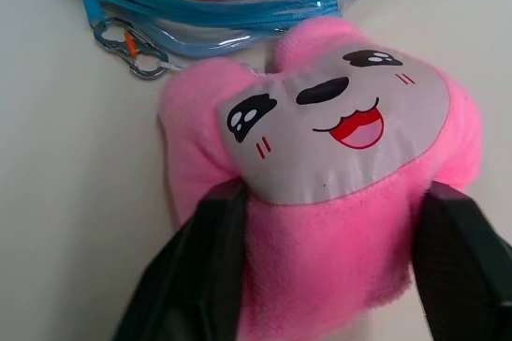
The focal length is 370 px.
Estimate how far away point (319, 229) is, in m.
0.076
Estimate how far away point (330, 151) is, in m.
0.080
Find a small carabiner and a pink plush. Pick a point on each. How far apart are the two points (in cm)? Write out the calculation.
Small carabiner: at (136, 45), depth ≈ 15.2 cm
Pink plush: at (338, 140), depth ≈ 8.2 cm
Offset in the image plane ≈ 8.6 cm
Depth offset = 15.2 − 8.2 = 7.0 cm
Distance = √(offset in the image plane² + depth offset²) = √(8.6² + 7.0²) = 11.1 cm
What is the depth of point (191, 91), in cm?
11.6
